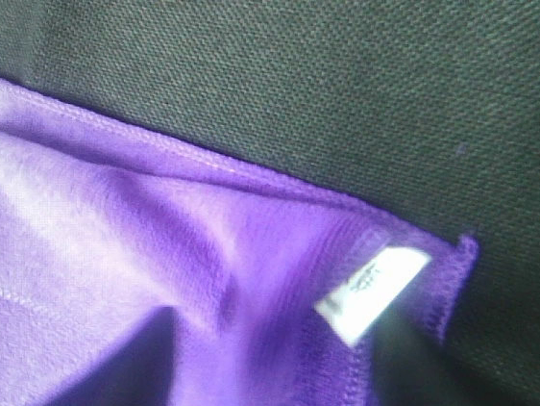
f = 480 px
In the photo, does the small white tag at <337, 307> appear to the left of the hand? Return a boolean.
false
